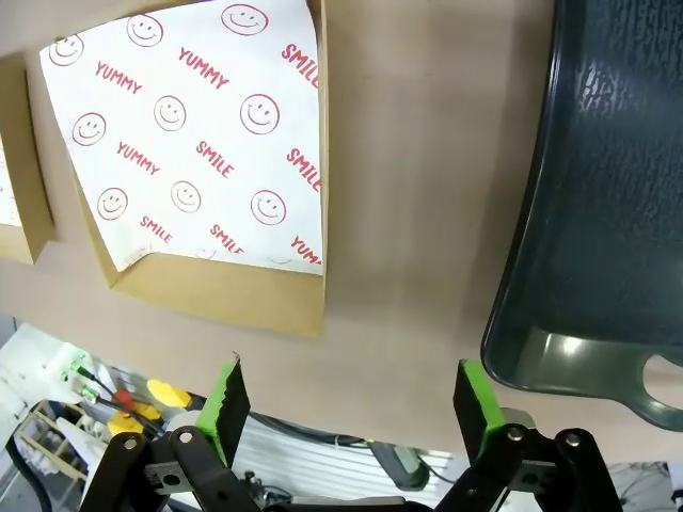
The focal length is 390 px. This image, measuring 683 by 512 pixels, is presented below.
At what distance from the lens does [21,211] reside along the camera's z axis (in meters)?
0.184

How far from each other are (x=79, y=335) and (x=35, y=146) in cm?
17.8

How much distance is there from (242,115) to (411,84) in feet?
0.235

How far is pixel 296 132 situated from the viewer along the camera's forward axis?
0.153 metres

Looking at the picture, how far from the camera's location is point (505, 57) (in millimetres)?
118

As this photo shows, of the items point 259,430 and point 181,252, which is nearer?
point 181,252

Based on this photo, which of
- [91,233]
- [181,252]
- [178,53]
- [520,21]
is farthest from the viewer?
[181,252]

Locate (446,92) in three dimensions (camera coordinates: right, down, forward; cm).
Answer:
(3.9, -6.4, 13.1)

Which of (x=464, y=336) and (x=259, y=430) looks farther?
(x=259, y=430)

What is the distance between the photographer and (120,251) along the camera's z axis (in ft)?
0.627

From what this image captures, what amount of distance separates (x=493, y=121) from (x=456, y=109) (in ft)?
0.049

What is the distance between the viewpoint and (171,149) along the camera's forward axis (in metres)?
0.166

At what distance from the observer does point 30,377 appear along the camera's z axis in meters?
0.458

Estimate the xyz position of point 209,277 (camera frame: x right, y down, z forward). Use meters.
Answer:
(-0.070, 0.007, 0.196)

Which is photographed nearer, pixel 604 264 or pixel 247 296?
pixel 604 264

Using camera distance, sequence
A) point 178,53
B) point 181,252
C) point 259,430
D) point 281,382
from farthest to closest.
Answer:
point 259,430, point 281,382, point 181,252, point 178,53

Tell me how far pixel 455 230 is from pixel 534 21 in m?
0.092

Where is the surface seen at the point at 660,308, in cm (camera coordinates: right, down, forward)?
(15.7, 2.2, 14.5)

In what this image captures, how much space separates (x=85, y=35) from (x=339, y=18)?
0.110 metres

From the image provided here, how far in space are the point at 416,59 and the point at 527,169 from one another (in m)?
0.060

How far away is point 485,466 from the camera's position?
8.2cm

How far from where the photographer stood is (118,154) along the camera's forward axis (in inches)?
6.40

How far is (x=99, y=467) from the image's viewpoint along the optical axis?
0.074 m
